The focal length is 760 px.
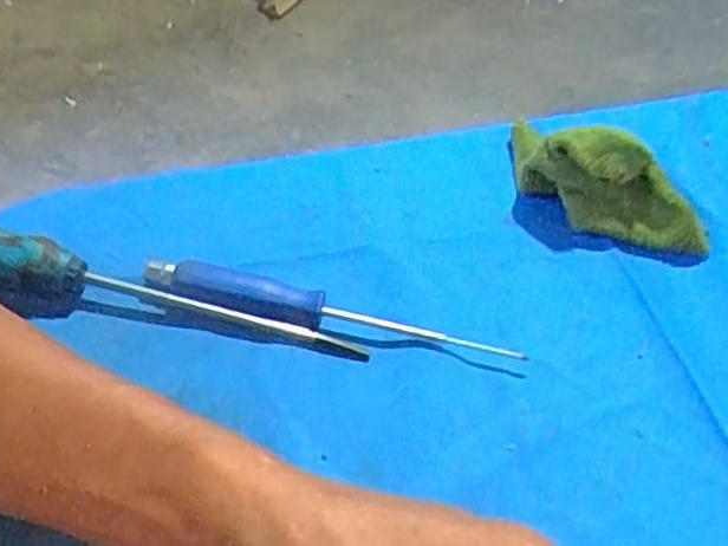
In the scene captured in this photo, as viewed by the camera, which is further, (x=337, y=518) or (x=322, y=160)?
(x=322, y=160)

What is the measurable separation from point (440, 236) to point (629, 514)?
17.3 cm

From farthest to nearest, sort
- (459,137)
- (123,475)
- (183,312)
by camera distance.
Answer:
(459,137) → (183,312) → (123,475)

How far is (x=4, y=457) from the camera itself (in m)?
0.263

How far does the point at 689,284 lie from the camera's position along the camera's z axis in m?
0.436

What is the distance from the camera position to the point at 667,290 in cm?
43.5

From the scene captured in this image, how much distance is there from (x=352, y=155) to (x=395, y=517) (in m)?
0.294

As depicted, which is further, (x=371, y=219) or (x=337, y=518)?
(x=371, y=219)

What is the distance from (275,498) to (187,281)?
16.9 centimetres

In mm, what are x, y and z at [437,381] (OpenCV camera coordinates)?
(36, 53, 374)

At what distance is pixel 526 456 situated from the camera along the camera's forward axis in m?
0.357

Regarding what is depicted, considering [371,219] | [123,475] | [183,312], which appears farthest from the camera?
[371,219]

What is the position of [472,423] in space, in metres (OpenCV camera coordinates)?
(0.051, 0.071, 0.358)

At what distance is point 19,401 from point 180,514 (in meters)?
0.074

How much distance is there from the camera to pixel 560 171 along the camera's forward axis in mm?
443

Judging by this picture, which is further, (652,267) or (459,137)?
(459,137)

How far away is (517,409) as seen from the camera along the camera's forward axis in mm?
370

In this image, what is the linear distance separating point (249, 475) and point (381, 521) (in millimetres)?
45

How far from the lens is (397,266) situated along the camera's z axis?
16.37 inches

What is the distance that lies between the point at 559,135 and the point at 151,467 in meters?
0.308

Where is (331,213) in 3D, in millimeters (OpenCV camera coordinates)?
(-19, -34, 438)

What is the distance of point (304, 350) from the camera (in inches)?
14.81

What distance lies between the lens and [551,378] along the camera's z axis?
38.3cm
